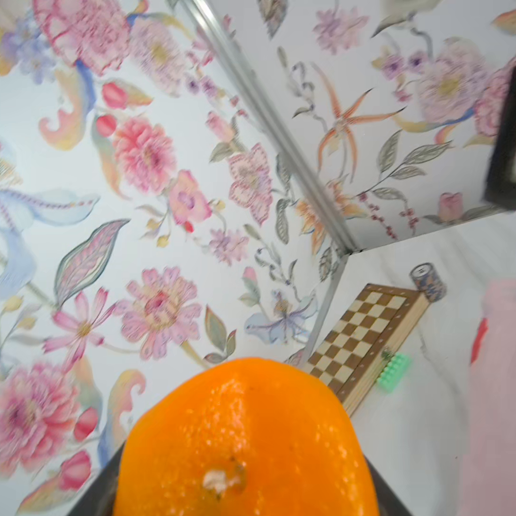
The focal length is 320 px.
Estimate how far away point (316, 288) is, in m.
0.802
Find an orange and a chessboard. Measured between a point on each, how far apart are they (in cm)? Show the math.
Orange: at (244, 482), depth: about 6.3 cm
Chessboard: at (364, 338), depth: about 54.6 cm
Difference in the image plane: about 22.3 cm
Depth difference = 54.6 - 6.3 = 48.3 cm
Distance = sqrt(difference in the image plane^2 + depth difference^2) = sqrt(22.3^2 + 48.3^2) = 53.2 cm
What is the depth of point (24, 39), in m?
0.462
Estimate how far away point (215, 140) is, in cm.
66.4
